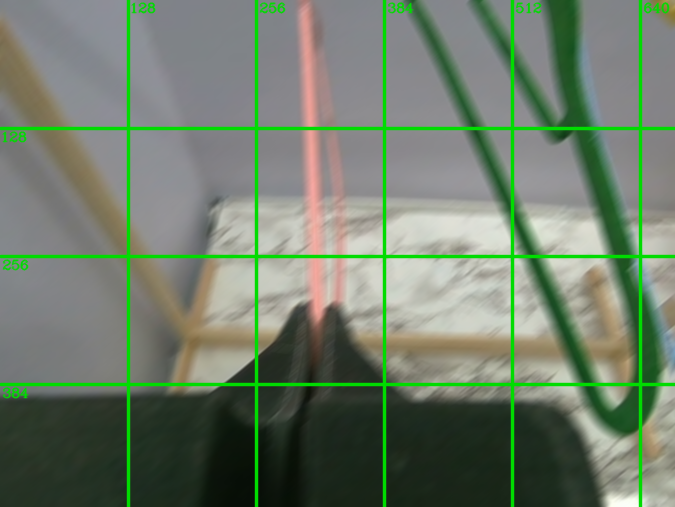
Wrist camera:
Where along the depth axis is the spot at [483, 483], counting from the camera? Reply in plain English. The spot at [483, 483] sits about 29 millimetres away.
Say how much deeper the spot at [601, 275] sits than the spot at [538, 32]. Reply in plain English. The gap is 151 millimetres.
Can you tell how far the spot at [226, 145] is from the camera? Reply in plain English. Roughly 716 millimetres from the viewpoint.
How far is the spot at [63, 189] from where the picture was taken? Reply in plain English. 397 millimetres or so.
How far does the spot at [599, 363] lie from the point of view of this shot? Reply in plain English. Estimated at 614 millimetres.
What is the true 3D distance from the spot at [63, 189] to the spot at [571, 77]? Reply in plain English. 399 millimetres or so.
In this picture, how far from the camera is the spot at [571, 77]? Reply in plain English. Roughly 205 millimetres from the viewpoint.
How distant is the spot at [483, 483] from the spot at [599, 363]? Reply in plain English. Just about 697 millimetres.
